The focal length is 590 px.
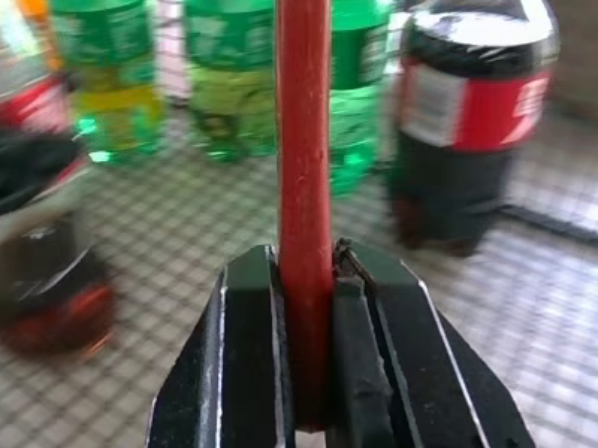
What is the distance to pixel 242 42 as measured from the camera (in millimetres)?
300

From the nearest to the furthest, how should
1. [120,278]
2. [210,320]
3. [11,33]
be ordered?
[210,320] → [11,33] → [120,278]

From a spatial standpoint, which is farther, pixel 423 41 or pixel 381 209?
pixel 381 209

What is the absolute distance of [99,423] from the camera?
0.215m

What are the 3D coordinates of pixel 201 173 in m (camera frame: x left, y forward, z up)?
(0.059, 0.350, 0.030)

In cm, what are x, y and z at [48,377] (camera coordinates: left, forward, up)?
(10.0, 22.9, -6.2)

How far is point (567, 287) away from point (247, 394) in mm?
260

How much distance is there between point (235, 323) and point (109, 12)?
26.6 cm

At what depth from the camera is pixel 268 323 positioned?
7.2 cm

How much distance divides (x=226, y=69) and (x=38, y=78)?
117 millimetres

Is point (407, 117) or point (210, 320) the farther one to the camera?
point (407, 117)

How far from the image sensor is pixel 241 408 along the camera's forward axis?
0.201ft

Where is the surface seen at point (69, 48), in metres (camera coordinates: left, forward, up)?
(0.122, 0.301, 0.094)

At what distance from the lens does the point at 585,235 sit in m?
0.314

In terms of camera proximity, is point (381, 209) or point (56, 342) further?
point (381, 209)

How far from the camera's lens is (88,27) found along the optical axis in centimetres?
29.3

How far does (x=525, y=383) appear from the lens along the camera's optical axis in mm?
242

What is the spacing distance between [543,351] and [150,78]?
0.237m

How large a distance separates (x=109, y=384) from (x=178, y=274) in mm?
68

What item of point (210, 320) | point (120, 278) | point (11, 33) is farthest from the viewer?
point (120, 278)

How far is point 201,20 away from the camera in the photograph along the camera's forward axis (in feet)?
0.974

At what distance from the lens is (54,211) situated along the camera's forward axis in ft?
0.723
